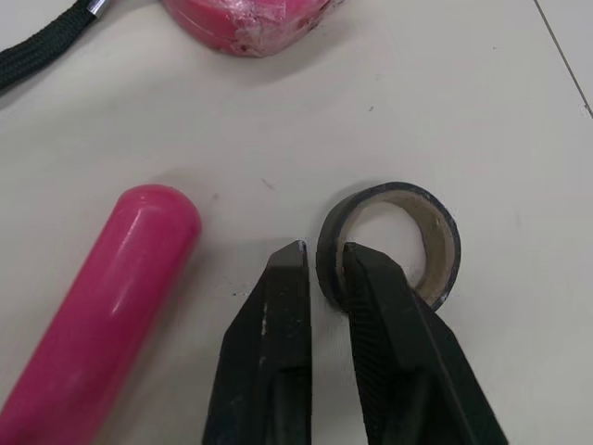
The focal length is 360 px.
The camera sees the point at (192, 213) at a depth of 9 cm.
The distance between the lens and the point at (546, 58) is 13 cm.
The point at (374, 135) sits deeper in the scene than the point at (449, 355), by 5 cm.
The distance from the camera to the point at (128, 427) is 9 cm.
Looking through the camera, the point at (41, 317) is about 9 cm away.
The distance from the camera to the point at (321, 317) is 10 cm.
